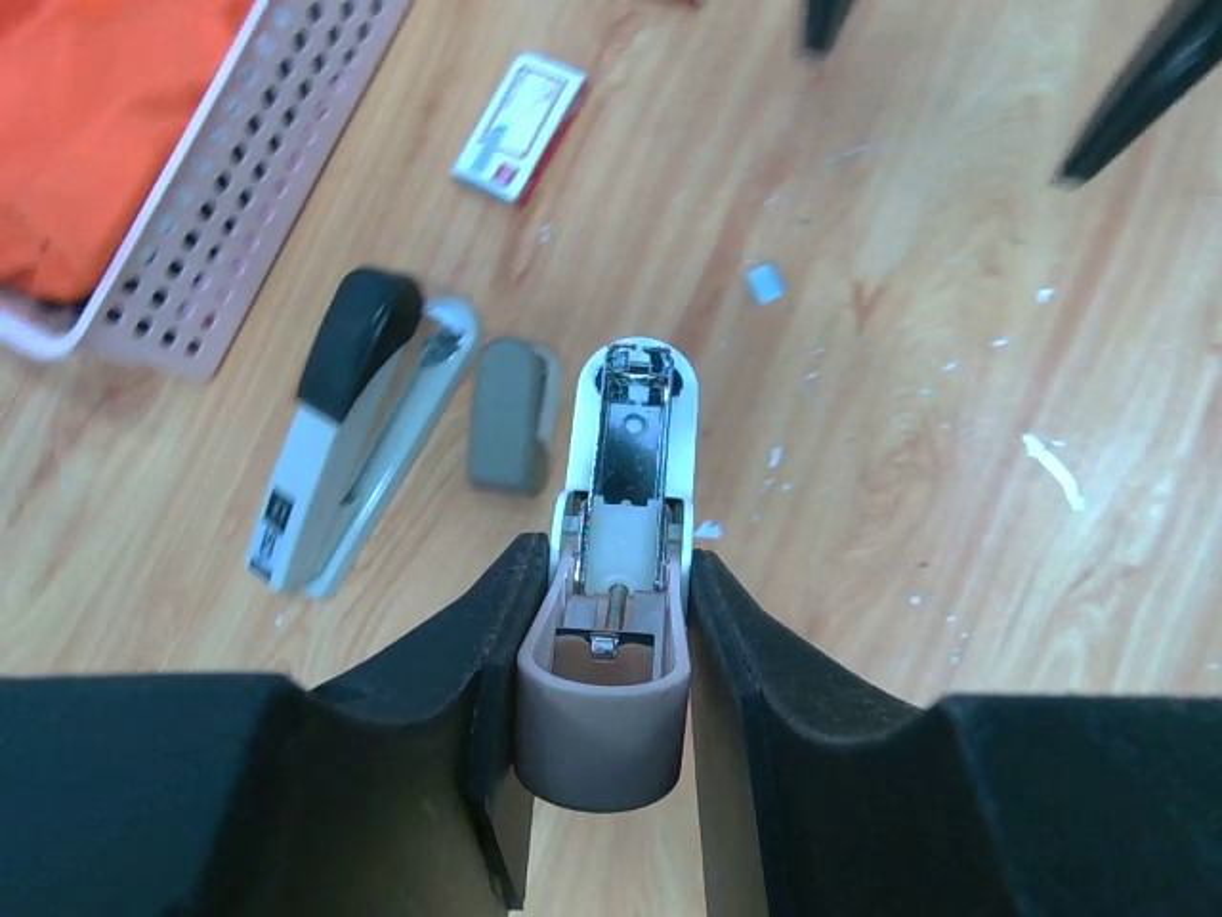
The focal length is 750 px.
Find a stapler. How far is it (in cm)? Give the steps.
Position in the image: (392, 354)
Edge pixels: (289, 591), (419, 289)
Span in pixels = sqrt((419 - 289)^2 + (591 - 289)^2) = 329 px
Real span ≈ 14.3 cm
Distance from the camera = focal length * real span / span in pixels = 750 * 14.3 / 329 = 32.6 cm
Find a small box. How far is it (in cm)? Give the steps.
Position in the image: (537, 100)
Edge pixels: (485, 189), (558, 61)
Span in pixels = sqrt((558 - 485)^2 + (189 - 61)^2) = 147 px
Real span ≈ 7.1 cm
Distance from the camera = focal length * real span / span in pixels = 750 * 7.1 / 147 = 36.2 cm
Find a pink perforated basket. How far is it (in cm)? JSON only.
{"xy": [167, 306], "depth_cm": 33.7}
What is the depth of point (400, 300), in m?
0.296
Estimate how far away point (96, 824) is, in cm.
3.0
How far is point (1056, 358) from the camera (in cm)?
29.4
